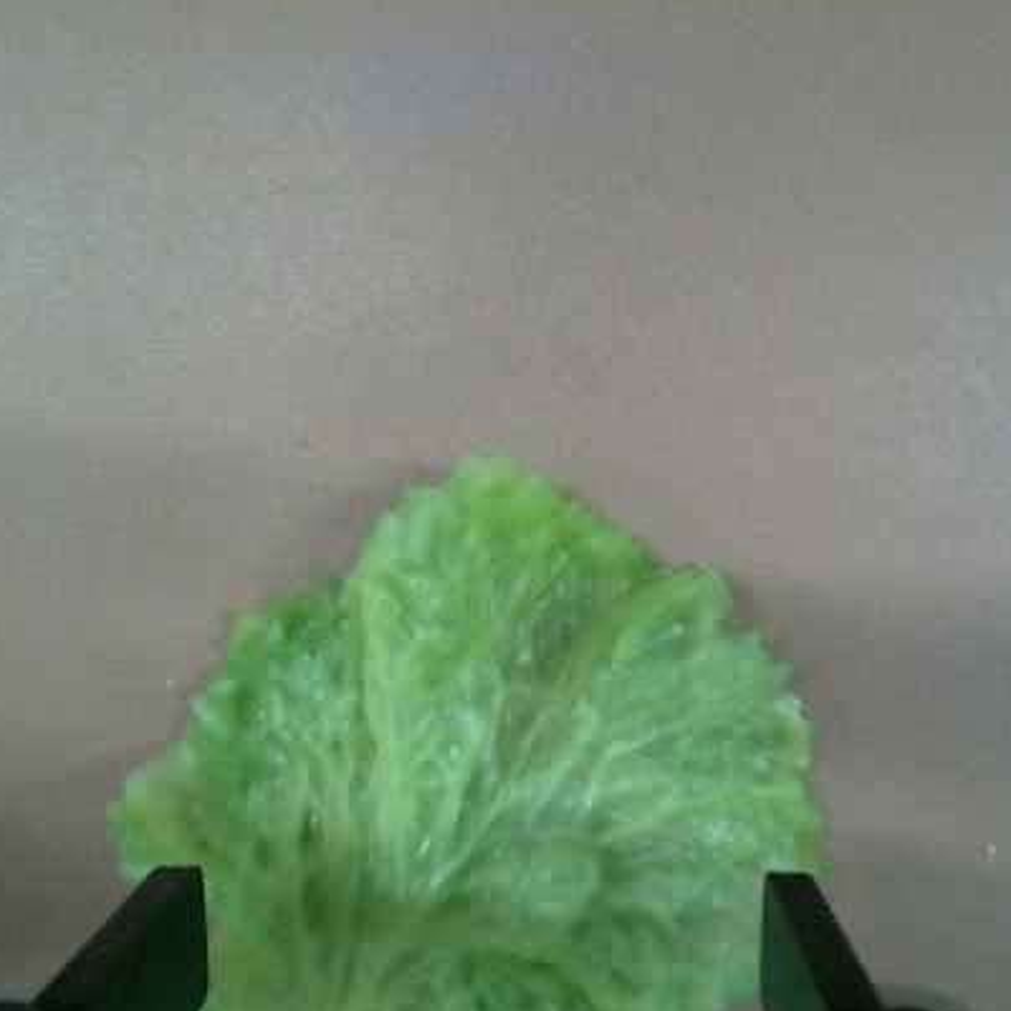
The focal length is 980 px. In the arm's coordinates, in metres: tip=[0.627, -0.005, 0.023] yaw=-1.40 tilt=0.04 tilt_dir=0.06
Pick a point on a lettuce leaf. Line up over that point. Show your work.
Lettuce leaf: pixel (489, 794)
Spot straight below the gripper: (493, 889)
Gap right in the image ≈ 0.000 m
Gap up in the image ≈ 0.015 m
Image right, in the arm's axes = (cos(yaw), sin(yaw)) = (cos(-1.40), sin(-1.40)) = (0.170, -0.985)
Image up, in the arm's axes = (-sin(yaw), cos(yaw)) = (0.985, 0.170)
Move = gap right · image right + gap up · image up = 0.000 · (0.170, -0.985) + 0.015 · (0.985, 0.170) = (0.015, 0.003) m
New position = tip + move = (0.627, -0.005) + (0.015, 0.003) = (0.642, -0.002) m
Length of the move = √(0.015² + 0.003²) = 0.015 m
Lined up already (within 0.02 m)? 0.015 < 0.02, so yes
